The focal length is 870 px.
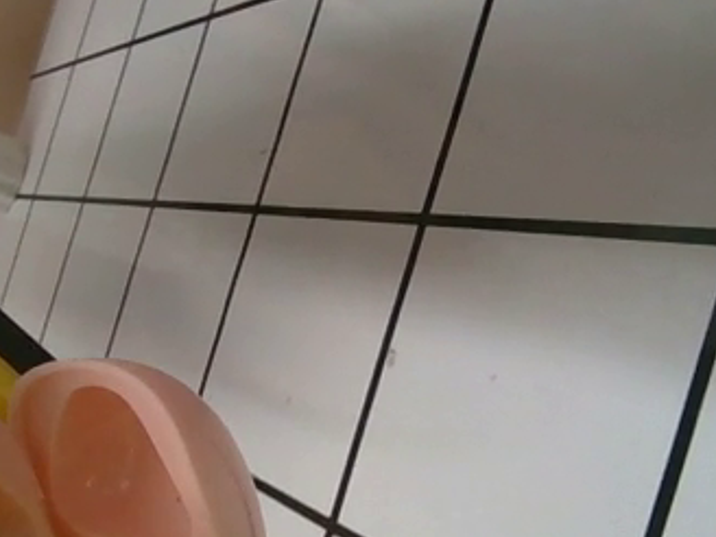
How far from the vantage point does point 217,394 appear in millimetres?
337

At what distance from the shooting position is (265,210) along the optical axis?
0.351 meters

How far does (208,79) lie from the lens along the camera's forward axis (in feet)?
1.402

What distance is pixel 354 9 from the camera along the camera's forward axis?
0.345 m

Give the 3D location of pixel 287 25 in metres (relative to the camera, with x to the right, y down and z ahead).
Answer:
(-0.032, -0.105, 0.381)

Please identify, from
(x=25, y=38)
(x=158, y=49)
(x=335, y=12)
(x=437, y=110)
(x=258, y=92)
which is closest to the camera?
(x=437, y=110)

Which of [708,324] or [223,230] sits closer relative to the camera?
[708,324]

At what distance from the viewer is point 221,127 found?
402 mm

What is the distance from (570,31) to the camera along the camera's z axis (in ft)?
0.843

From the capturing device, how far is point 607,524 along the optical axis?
201 mm

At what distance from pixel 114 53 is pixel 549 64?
360mm

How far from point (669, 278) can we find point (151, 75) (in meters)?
0.349

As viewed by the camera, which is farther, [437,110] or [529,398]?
[437,110]

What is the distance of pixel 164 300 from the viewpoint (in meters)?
0.395

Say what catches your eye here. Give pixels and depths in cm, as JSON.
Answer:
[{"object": "case", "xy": [40, 507], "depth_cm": 8.6}]

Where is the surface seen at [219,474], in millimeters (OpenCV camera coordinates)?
(-13, 20, 81)

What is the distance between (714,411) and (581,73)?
10.2 cm

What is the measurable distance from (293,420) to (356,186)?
0.085m
